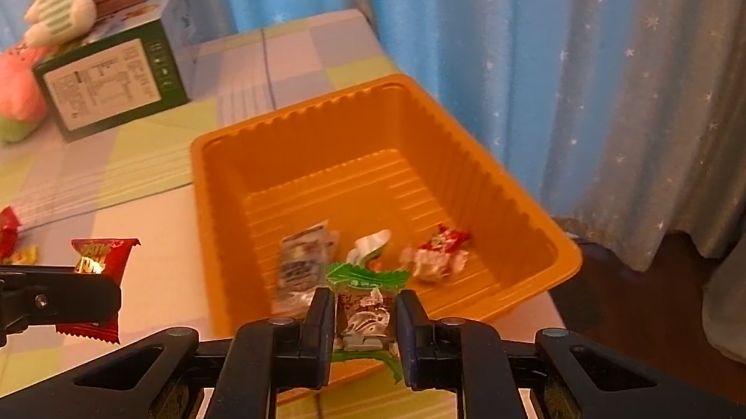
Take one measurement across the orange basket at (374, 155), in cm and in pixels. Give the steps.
True size ~ 22.8 cm
Edge pixels: (198, 224), (521, 188)
Apparent size = sqrt((521 - 198)**2 + (224 - 188)**2) = 325 px
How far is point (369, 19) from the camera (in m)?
0.784
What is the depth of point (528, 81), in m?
0.925
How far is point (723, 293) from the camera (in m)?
0.943
